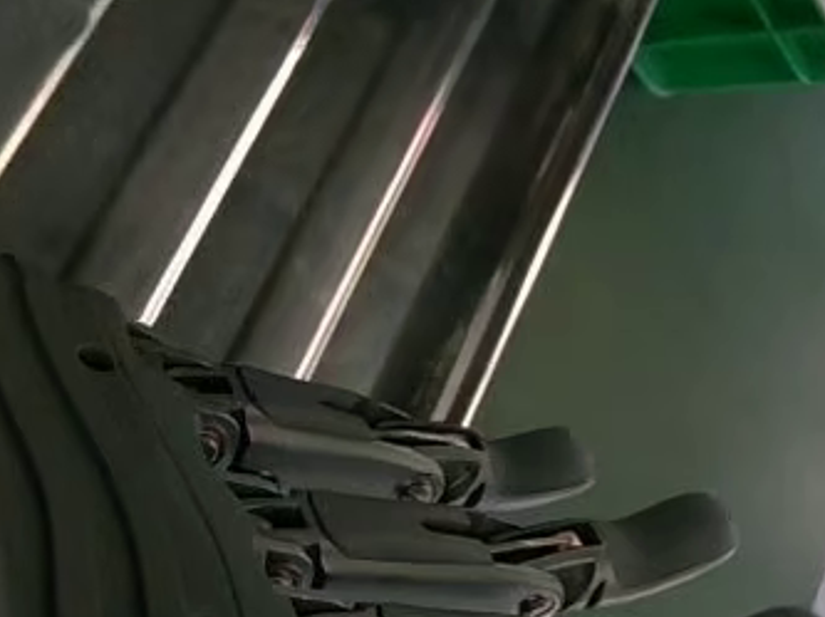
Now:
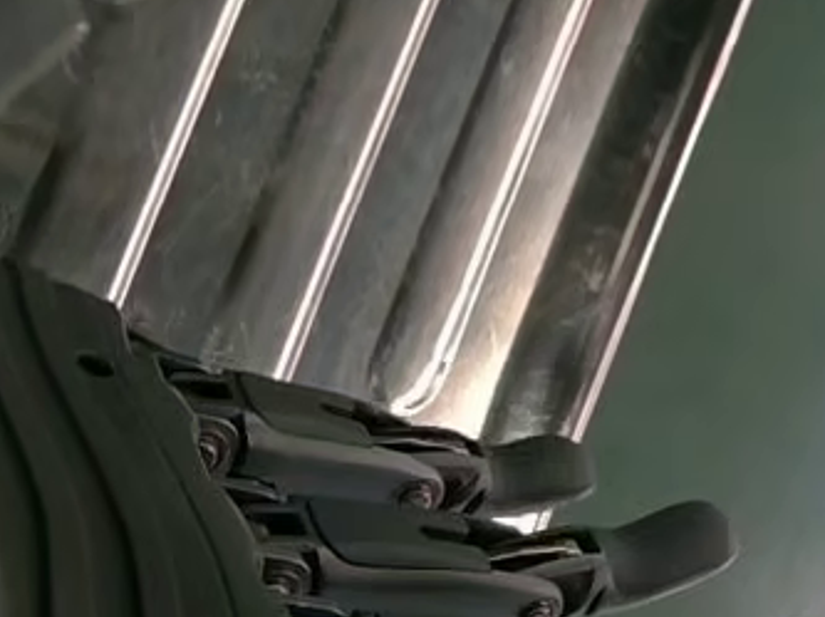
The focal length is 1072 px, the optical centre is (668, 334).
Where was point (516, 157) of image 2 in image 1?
[301, 350]
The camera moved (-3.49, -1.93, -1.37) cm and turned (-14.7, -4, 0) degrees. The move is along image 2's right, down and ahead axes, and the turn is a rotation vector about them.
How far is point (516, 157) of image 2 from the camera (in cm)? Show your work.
In image 1: (301, 350)
Lens distortion: small
With the camera's turn undone = (301, 350) rotated by (14.7, 4, 0) degrees = (374, 72)
Parallax in x = 374 - 516 = -142 px
Pixels from centre = 374 - 668 = -294 px
Depth = (focal length * move right - pixels from centre * move ahead) / parallax = (1072 * (-3.49) - (-294) * (-1.37)) / (-142) = (-3741.28 - 402.78) / (-142) = -4144.06 / (-142) = 29.2 cm
